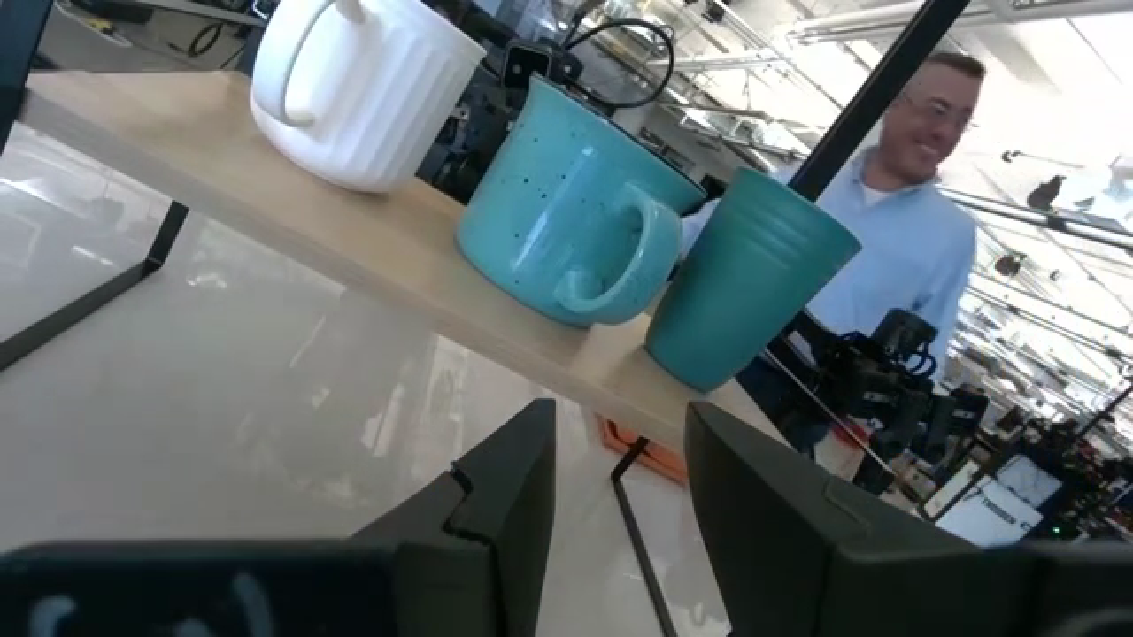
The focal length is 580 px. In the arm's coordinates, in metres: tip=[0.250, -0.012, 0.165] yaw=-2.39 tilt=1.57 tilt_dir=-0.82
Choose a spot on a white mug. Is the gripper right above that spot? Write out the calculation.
White mug: at (363, 64)
Spot straight below the gripper: below the image
Offset right in the image ≈ -0.127 m
Offset up in the image ≈ 0.173 m
Image right, in the arm's axes = (cos(yaw), sin(yaw)) = (cos(-2.39), sin(-2.39)) = (-0.731, -0.683)
Image up, in the arm's axes = (-sin(yaw), cos(yaw)) = (0.683, -0.731)
Move = offset right × image right + offset up × image up = -0.127 × (-0.731, -0.683) + 0.173 × (0.683, -0.731) = (0.211, -0.040) m
New position = tip + move = (0.250, -0.012) + (0.211, -0.040) = (0.461, -0.052) m
Length of the move = √(0.211² + (-0.040)²) = 0.215 m
Lined up (within 0.02 m)? 0.215 ≥ 0.02, so no
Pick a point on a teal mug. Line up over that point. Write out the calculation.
Teal mug: at (569, 232)
Spot straight below the gripper: below the image
Offset right in the image ≈ -0.011 m
Offset up in the image ≈ 0.183 m
Image right, in the arm's axes = (cos(yaw), sin(yaw)) = (cos(-2.39), sin(-2.39)) = (-0.731, -0.683)
Image up, in the arm's axes = (-sin(yaw), cos(yaw)) = (0.683, -0.731)
Move = offset right × image right + offset up × image up = -0.011 × (-0.731, -0.683) + 0.183 × (0.683, -0.731) = (0.133, -0.126) m
New position = tip + move = (0.250, -0.012) + (0.133, -0.126) = (0.383, -0.138) m
Length of the move = √(0.133² + (-0.126)²) = 0.183 m
Lined up before the move (within 0.02 m)? 0.183 ≥ 0.02, so no
